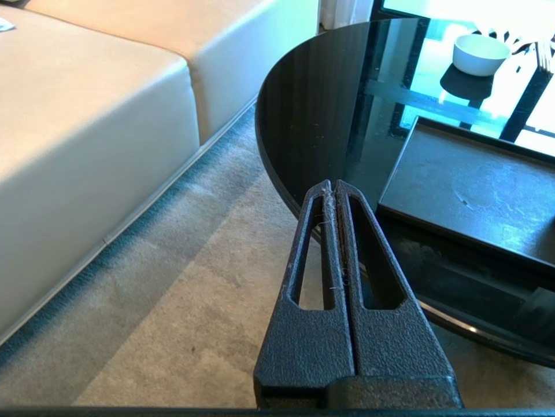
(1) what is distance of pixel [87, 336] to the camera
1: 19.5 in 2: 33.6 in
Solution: 2
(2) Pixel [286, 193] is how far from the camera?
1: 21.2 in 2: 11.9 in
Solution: 1
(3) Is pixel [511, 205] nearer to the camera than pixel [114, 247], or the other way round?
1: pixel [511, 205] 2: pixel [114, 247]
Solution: 1
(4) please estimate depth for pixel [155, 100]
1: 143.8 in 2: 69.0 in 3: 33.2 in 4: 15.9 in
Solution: 3
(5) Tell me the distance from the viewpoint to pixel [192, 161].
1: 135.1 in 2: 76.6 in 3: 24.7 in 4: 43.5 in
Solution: 4
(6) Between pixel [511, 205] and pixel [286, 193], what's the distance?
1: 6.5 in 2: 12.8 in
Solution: 2
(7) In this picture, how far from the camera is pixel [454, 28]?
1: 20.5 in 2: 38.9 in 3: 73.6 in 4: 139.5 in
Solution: 2
